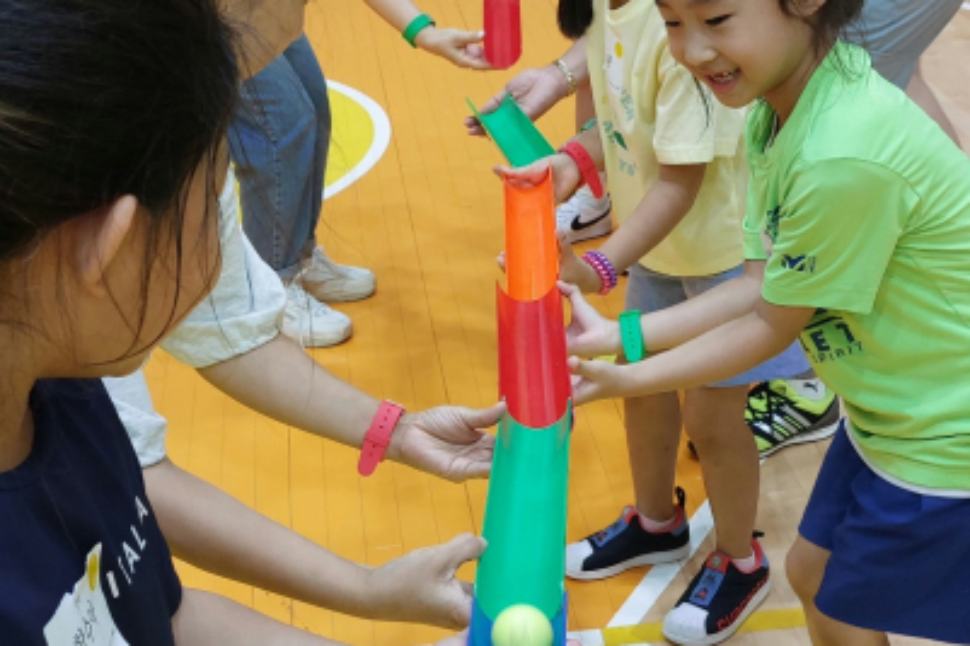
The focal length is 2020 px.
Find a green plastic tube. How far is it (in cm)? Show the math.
Location: (526, 518)
Opposite edges: (516, 603), (535, 427)
Size in the image = √((535 - 516)² + (603 - 427)²) = 177 px
Physical size ≈ 13.1 cm
Distance from the camera = focal length × physical size / size in the image = 2020 × 13.1 / 177 = 149.5 cm
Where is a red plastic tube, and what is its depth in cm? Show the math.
Location: (533, 359)
Opposite edges: (526, 303), (540, 424)
Size in the image = √((540 - 526)² + (424 - 303)²) = 122 px
Physical size ≈ 10.7 cm
Distance from the camera = focal length × physical size / size in the image = 2020 × 10.7 / 122 = 177.2 cm
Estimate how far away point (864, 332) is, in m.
1.953
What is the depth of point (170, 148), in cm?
124.5
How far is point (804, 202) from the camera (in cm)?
187.8
